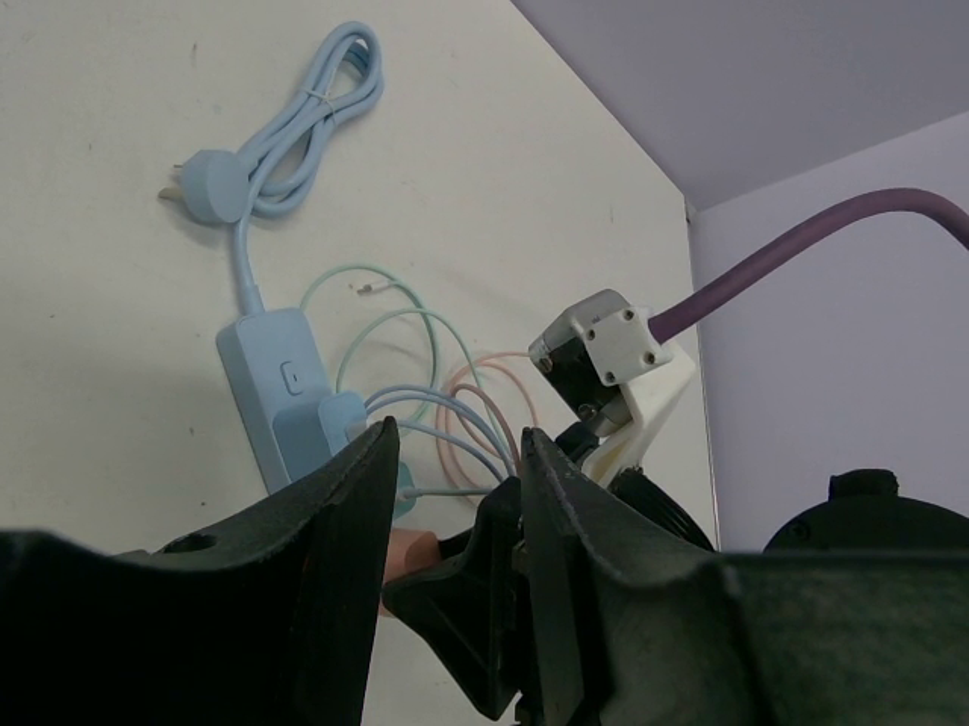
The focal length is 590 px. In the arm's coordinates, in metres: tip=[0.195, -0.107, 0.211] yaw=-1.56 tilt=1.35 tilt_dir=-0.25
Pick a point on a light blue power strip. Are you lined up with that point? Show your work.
Light blue power strip: pixel (273, 380)
Spot straight below the gripper: (135, 497)
Gap right in the picture ≈ 0.045 m
Gap up in the picture ≈ 0.064 m
Picture right, in the arm's axes = (cos(yaw), sin(yaw)) = (cos(-1.56), sin(-1.56)) = (0.011, -1.000)
Picture up, in the arm's axes = (-sin(yaw), cos(yaw)) = (1.000, 0.011)
Move = gap right * picture right + gap up * picture up = 0.045 * (0.011, -1.000) + 0.064 * (1.000, 0.011) = (0.064, -0.044) m
Target = tip + move = (0.195, -0.107) + (0.064, -0.044) = (0.259, -0.151) m
Length of the move = sqrt(0.064^2 + (-0.044)^2) = 0.078 m
Lined up (within 0.02 m)? 0.078 >= 0.02, so no
